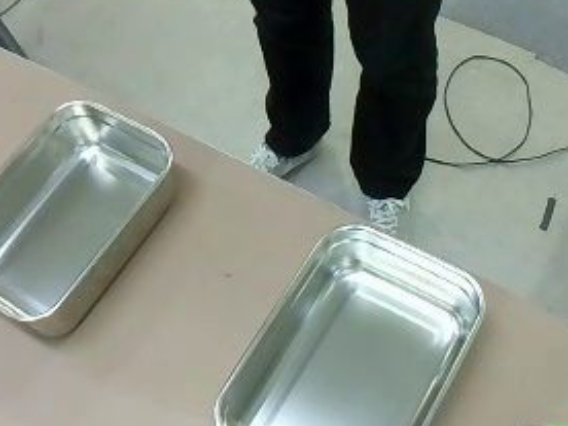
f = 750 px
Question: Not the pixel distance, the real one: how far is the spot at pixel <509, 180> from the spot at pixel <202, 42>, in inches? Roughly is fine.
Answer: 35 in.

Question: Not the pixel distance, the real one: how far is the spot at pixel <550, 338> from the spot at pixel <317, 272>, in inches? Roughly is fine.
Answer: 7 in.

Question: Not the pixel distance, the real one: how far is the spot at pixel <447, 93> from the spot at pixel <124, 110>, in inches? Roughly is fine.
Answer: 51 in.

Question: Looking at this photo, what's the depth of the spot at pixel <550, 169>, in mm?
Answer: 1690 mm.

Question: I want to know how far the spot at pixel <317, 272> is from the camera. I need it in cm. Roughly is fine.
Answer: 54 cm.

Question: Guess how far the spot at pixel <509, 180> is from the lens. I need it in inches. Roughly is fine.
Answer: 66 in.

